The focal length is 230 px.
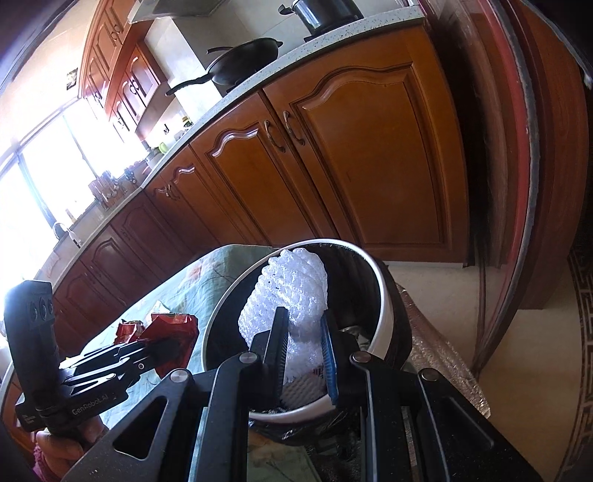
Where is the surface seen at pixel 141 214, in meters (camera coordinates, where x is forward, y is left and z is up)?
(1.411, 1.154, 0.214)

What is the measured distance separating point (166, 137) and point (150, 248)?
3.568 feet

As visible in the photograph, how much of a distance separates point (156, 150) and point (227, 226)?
1.036m

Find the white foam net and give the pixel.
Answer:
(293, 293)

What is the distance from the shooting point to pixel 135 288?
1.363 metres

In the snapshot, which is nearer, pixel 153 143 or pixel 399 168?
pixel 399 168

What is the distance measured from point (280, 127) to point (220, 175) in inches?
15.50

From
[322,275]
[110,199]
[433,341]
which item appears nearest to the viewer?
[322,275]

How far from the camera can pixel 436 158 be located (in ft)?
1.482

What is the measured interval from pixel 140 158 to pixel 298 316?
2395 mm

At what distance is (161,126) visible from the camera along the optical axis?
1680 millimetres

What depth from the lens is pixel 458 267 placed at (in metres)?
0.634

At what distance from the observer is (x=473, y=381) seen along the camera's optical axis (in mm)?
251

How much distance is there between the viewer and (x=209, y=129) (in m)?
0.722

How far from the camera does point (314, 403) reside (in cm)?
12.1

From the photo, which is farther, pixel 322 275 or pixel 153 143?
pixel 153 143

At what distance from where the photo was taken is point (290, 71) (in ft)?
1.503

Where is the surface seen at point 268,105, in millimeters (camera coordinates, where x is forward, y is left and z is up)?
(564, 81, 385)
